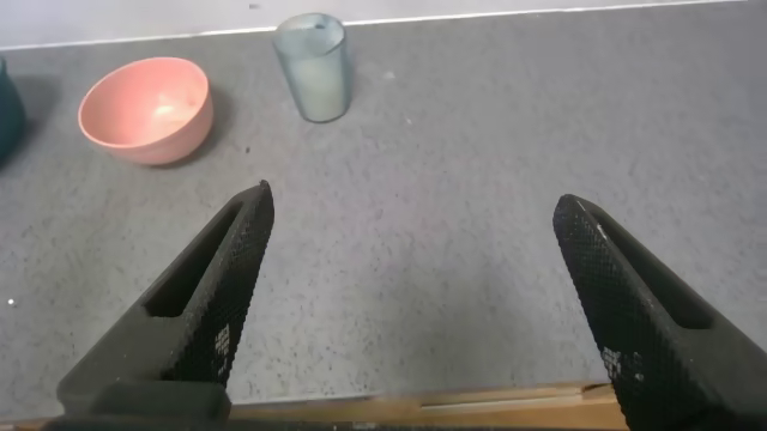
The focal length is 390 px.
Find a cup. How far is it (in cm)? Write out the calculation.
Position in the image: (309, 36)
Edge pixels: (287, 77), (347, 57)
Size in the image = sqrt((347 - 287)**2 + (77 - 57)**2) = 63 px
Real size ~ 7.5 cm
Distance from the camera = focal length * real size / size in the image = 390 * 7.5 / 63 = 46.4 cm
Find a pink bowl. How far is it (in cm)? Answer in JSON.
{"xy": [145, 115], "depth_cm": 50.2}
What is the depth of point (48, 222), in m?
0.453
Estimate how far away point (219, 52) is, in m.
0.604
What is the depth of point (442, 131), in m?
0.504
